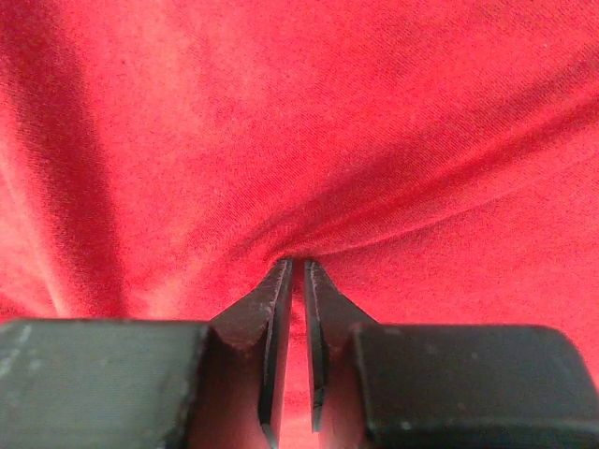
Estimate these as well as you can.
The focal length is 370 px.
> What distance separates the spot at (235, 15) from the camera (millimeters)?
104 mm
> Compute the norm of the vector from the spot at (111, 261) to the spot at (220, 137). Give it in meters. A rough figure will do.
0.08 m
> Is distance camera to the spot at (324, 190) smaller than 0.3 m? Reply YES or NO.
YES
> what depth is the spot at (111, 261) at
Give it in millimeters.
156 mm
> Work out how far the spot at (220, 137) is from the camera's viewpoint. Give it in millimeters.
125 mm
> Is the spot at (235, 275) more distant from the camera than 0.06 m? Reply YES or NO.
YES
